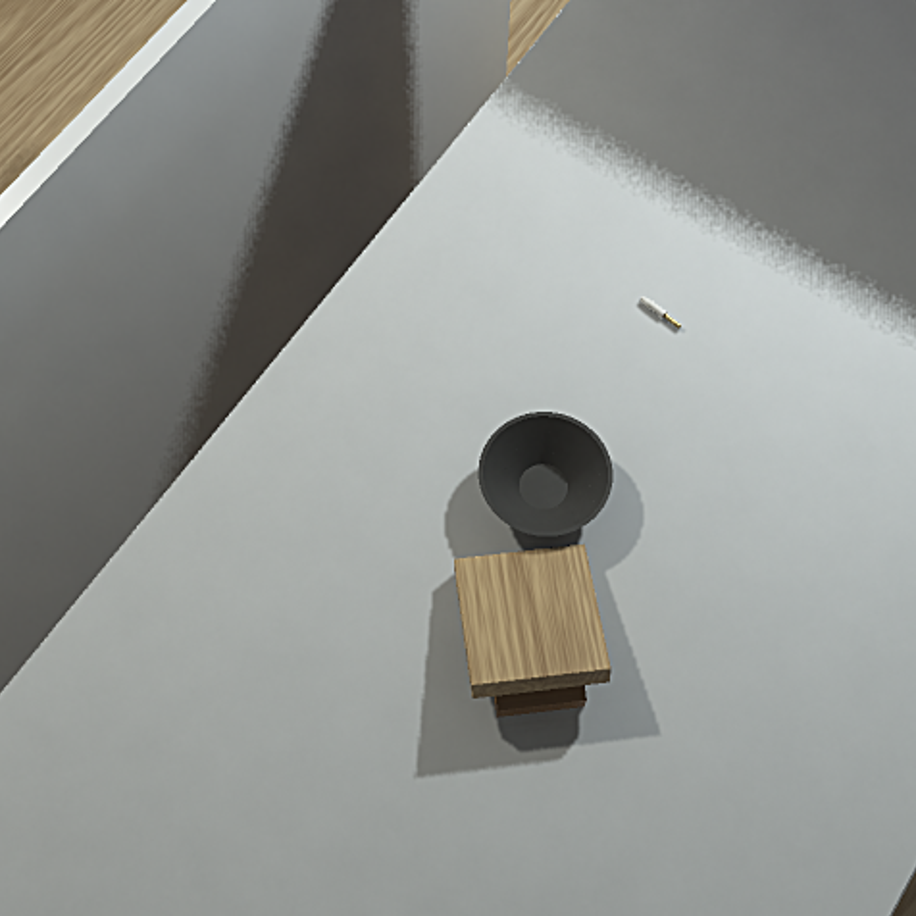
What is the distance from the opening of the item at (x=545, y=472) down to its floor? 3.0 cm
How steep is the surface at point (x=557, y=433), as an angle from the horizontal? 44 degrees
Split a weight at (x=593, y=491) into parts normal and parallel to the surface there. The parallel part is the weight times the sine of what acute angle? 43 degrees
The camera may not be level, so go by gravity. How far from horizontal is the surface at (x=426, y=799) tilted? 0 degrees
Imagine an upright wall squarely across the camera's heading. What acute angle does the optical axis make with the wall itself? 23 degrees
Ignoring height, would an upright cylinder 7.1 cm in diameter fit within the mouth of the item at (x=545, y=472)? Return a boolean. true
